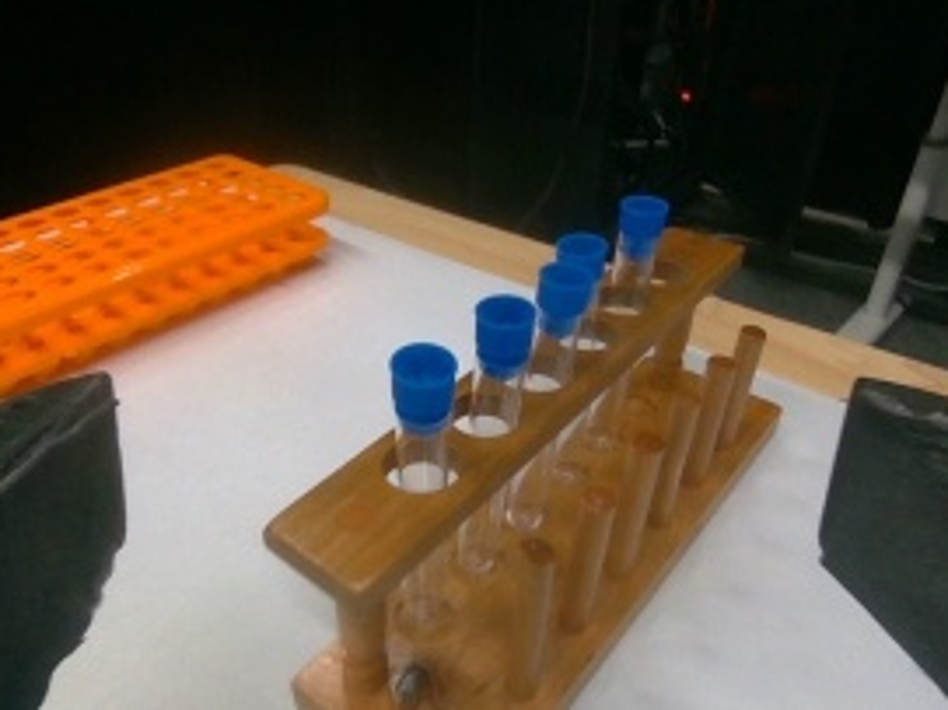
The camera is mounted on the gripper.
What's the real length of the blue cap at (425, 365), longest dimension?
Around 2.0 cm, longest side.

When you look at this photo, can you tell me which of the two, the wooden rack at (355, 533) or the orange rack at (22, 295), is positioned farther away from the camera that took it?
It would be the orange rack.

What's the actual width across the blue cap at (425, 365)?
1.4 cm wide.

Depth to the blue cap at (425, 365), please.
It's roughly 19.2 cm from the lens.

